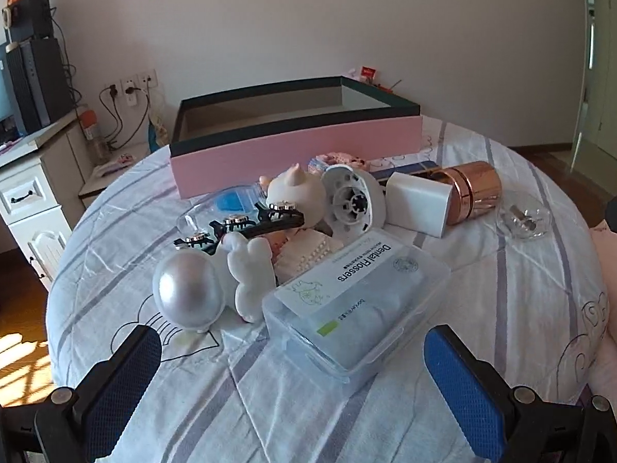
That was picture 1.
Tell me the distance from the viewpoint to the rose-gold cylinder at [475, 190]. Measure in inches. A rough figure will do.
9 inches
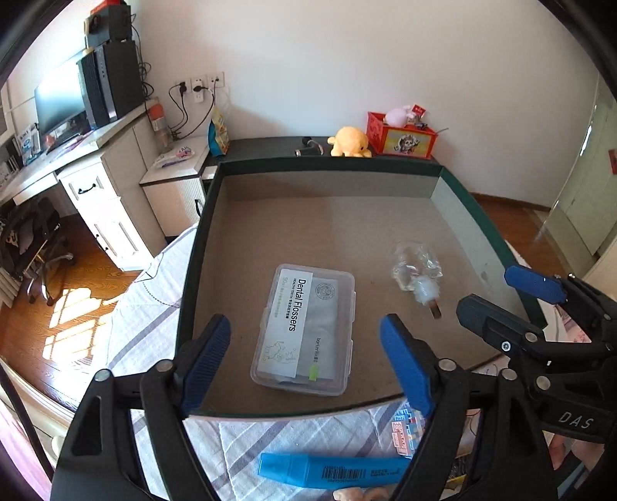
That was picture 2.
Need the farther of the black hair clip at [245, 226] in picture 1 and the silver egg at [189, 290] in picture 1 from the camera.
the black hair clip
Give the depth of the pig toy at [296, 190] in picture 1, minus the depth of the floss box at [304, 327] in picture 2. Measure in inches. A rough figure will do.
2 inches
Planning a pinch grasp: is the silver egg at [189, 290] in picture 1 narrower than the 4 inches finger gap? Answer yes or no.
yes
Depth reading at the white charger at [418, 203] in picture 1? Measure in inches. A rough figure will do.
9 inches
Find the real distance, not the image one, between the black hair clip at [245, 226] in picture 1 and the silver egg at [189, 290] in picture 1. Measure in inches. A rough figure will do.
2 inches
